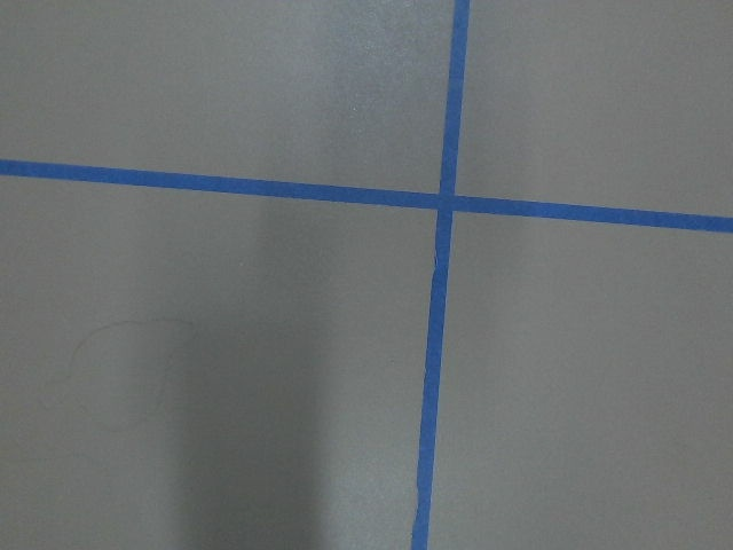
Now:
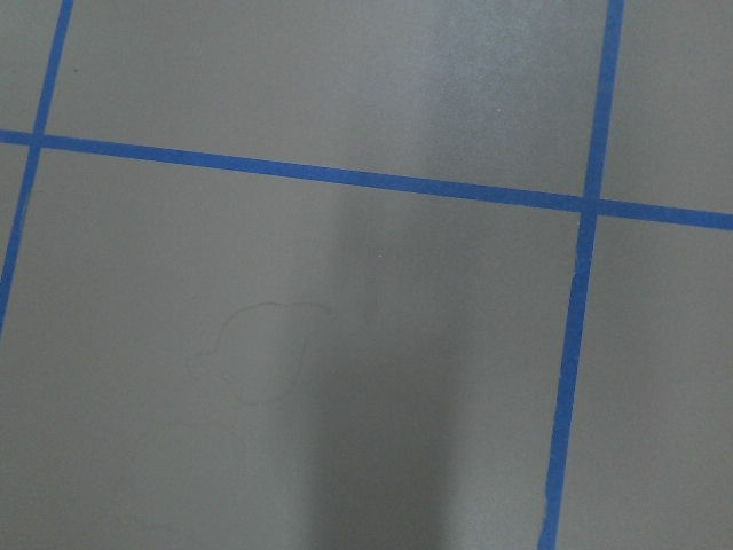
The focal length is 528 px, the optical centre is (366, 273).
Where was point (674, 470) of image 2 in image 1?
[532, 450]
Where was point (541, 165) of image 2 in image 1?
[397, 164]
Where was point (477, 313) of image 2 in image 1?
[342, 315]
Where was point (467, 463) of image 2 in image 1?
[341, 464]
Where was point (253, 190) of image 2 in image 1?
[101, 200]
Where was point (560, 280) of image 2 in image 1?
[421, 277]
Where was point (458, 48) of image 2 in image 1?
[310, 45]
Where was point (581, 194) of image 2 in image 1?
[437, 191]
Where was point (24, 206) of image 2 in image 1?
out of view
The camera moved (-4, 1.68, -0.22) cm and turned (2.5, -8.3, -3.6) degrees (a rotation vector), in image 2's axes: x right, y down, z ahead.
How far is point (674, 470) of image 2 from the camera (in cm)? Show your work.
Match in image 1: (532, 450)
Lens distortion: small
With the camera's turn undone = (532, 450) rotated by (-2.5, 8.3, 3.6) degrees = (611, 501)
Disparity in x = 611 - 674 = -63 px
Pixels from centre = 611 - 366 = 245 px
Depth = (focal length × move right - pixels from centre × move ahead) / disparity = (528 × (-4) - 245 × (-0.22)) / (-63) = (-2112 - (-53.9)) / (-63) = -2058.1 / (-63) = 32.7 cm
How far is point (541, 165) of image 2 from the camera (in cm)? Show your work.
Match in image 1: (397, 164)
Lens distortion: small
With the camera's turn undone = (397, 164) rotated by (-2.5, 8.3, 3.6) degrees = (481, 191)
Disparity in x = 481 - 541 = -60 px
Pixels from centre = 481 - 366 = 115 px
Depth = (focal length × move right - pixels from centre × move ahead) / disparity = (528 × (-4) - 115 × (-0.22)) / (-60) = (-2112 - (-25.3)) / (-60) = -2086.7 / (-60) = 34.8 cm
